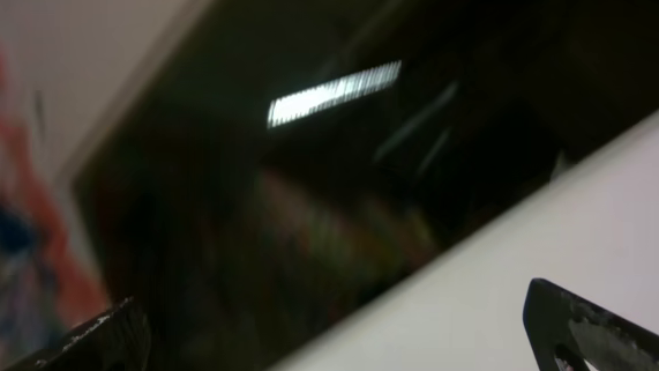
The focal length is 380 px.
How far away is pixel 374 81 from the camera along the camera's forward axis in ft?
6.54

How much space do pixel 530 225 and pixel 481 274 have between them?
0.356 feet

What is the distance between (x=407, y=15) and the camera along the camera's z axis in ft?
6.43

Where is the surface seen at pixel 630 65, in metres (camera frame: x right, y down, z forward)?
(1.250, -0.498, 1.557)

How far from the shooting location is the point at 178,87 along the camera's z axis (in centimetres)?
184.6

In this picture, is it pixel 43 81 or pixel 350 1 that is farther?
pixel 350 1

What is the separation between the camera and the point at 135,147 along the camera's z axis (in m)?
1.95

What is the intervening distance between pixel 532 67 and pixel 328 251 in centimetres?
130.7

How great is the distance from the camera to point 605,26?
161.1 cm

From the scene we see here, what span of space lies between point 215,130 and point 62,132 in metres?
0.73

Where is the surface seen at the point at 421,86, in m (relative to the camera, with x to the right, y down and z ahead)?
(0.464, -0.499, 1.890)

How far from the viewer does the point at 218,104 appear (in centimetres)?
196.2

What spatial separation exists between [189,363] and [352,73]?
6.251 ft

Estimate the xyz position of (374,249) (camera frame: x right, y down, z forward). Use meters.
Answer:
(0.224, 0.319, 1.882)

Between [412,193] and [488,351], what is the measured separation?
1272 mm

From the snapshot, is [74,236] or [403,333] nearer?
[403,333]

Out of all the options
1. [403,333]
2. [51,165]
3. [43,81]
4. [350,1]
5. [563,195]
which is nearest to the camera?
[563,195]

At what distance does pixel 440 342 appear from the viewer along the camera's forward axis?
2.089 ft

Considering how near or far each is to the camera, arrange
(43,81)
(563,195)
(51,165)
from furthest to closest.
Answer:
(51,165)
(43,81)
(563,195)

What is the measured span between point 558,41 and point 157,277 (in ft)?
8.09

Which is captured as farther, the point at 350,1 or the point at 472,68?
the point at 350,1

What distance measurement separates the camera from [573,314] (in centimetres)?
8.1

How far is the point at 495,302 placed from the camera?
0.60 m
